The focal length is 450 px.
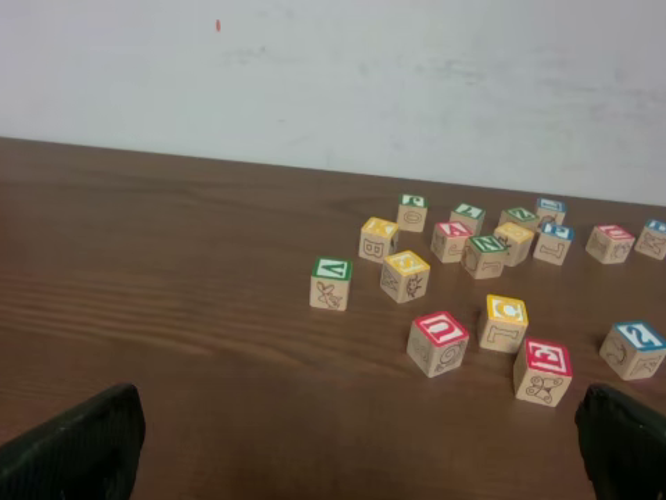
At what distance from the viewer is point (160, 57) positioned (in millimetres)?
567

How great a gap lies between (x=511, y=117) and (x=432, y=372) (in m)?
0.385

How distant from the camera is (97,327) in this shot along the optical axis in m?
0.341

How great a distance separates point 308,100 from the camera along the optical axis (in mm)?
575

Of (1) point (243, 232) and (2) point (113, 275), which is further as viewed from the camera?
(1) point (243, 232)

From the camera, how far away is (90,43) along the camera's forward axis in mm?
568

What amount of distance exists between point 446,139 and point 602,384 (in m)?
0.359

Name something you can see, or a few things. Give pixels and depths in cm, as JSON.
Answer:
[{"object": "white wall", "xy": [354, 70], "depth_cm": 54.8}]

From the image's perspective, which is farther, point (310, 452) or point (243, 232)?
point (243, 232)

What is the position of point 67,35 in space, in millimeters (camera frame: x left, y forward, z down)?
(325, 567, -263)

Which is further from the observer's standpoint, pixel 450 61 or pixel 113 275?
pixel 450 61

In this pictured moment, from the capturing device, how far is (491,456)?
0.264 meters

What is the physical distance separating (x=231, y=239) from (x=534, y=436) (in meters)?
0.318

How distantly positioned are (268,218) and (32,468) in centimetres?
43.5

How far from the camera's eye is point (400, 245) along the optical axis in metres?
0.467

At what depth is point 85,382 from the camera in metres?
0.297

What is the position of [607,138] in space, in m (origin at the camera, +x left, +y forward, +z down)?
(-0.352, 0.556, -0.143)

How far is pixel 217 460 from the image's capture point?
256 mm
